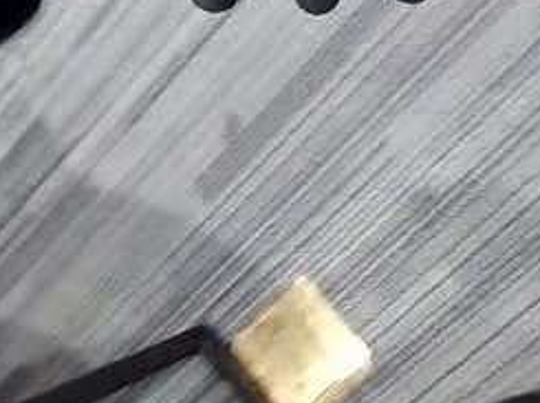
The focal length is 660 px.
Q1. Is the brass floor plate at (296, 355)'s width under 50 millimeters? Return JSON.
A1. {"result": false}

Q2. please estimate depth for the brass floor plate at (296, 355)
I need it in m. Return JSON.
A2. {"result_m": 0.631}

